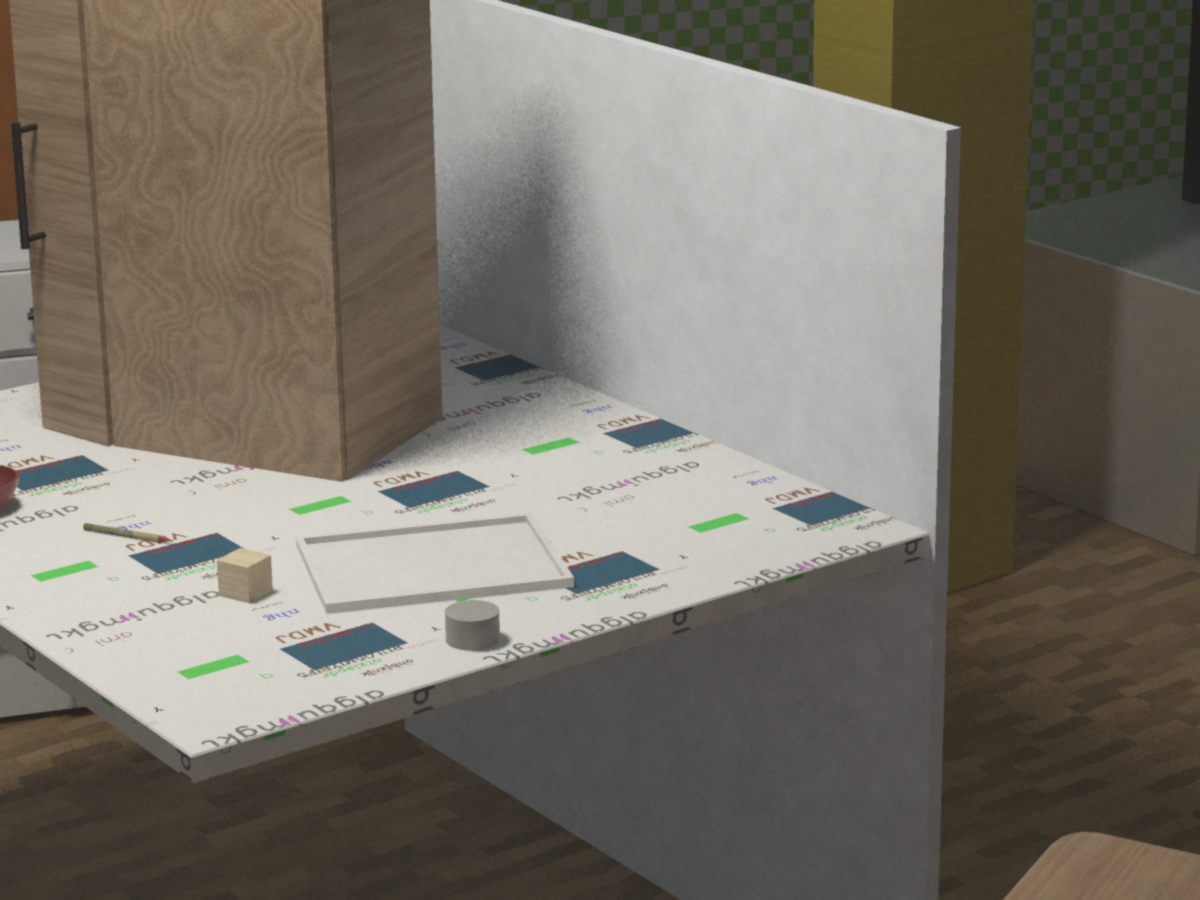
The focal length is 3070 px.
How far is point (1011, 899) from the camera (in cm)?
298.0
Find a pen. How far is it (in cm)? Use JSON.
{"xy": [125, 533], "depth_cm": 340.0}
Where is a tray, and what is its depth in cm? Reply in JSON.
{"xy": [431, 562], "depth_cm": 331.5}
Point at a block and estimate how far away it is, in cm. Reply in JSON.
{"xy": [244, 575], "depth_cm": 321.2}
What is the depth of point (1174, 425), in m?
5.009
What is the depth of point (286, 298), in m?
3.513
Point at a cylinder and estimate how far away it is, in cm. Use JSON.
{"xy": [472, 625], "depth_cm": 308.8}
